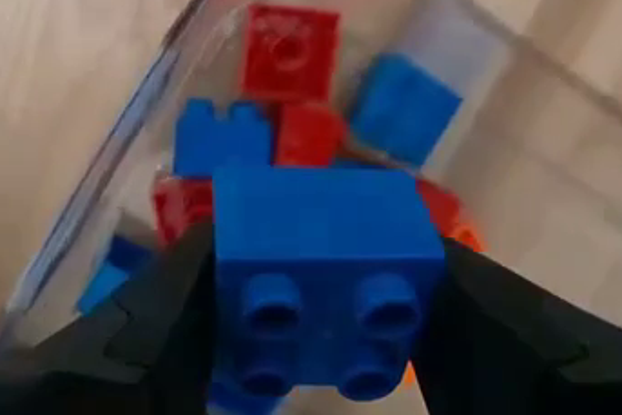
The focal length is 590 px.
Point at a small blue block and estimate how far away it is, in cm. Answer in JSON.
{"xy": [405, 109], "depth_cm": 21.5}
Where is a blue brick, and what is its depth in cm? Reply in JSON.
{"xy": [332, 263], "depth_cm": 7.9}
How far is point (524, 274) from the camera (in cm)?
25.8
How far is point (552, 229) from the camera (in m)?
0.26
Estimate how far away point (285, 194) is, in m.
0.09
